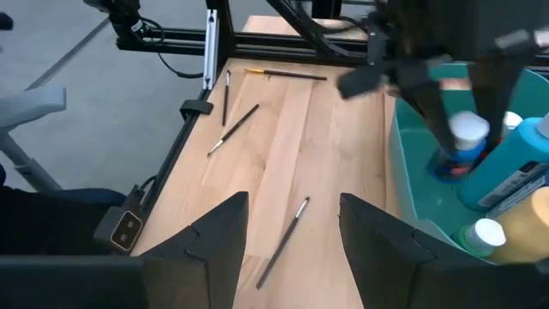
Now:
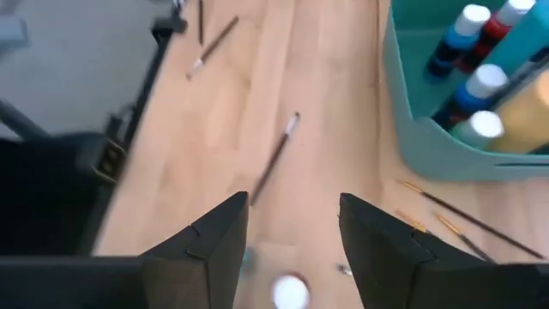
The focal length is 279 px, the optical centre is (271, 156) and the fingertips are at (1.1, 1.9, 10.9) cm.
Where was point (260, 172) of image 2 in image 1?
[270, 254]
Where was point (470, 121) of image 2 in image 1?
[472, 228]
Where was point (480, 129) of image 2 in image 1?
[482, 237]
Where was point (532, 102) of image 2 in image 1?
[529, 216]
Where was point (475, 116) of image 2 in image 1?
[477, 223]
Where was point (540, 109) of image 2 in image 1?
[538, 224]
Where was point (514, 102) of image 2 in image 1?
[513, 212]
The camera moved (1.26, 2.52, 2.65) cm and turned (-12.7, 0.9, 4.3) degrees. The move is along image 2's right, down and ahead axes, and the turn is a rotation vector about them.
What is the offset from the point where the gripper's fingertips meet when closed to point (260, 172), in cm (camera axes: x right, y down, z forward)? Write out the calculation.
Same point in image 1: (270, 254)
Lens distortion: small
Corrected for the turn = (270, 254) rotated by (12.7, -0.9, -4.3) degrees = (270, 189)
Shift in y = 189 - 172 = 17 px
Pixels from centre = 189 - 156 = 33 px
Depth = (focal length * move down - pixels from centre * move ahead) / shift = (279 * 2.52 - 33 * 2.65) / 17 = (703.08 - 87.45) / 17 = 615.63 / 17 = 36.2 cm
Right of the camera = (x - centre x) * depth / focal length = (260 - 271) * 36.2 / 279 = -1.4 cm
Down from the camera = (y - centre y) * depth / focal length = (172 - 156) * 36.2 / 279 = 2.1 cm
Offset = (right, down, depth) - fingertips = (-1.4, 2.1, 36.2) - (1.1, 1.9, 10.9) = (-2.5, 0.2, 25.3) cm
Between the fingers? no
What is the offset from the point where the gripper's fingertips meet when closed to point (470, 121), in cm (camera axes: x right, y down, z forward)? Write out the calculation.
Same point in image 1: (472, 228)
Lens distortion: small
Corrected for the turn = (472, 228) rotated by (12.7, -0.9, -4.3) degrees = (463, 150)
Shift in y = 150 - 121 = 29 px
Pixels from centre = 150 - 156 = -6 px
Depth = (focal length * move down - pixels from centre * move ahead) / shift = (279 * 2.52 - (-6) * 2.65) / 29 = (703.08 - (-15.9)) / 29 = 718.98 / 29 = 24.8 cm
Right of the camera ~ 17.9 cm
Down from the camera ~ -3.1 cm
Offset = (right, down, depth) - fingertips = (17.9, -3.1, 24.8) - (1.1, 1.9, 10.9) = (16.8, -5.0, 13.9) cm
Between the fingers? no
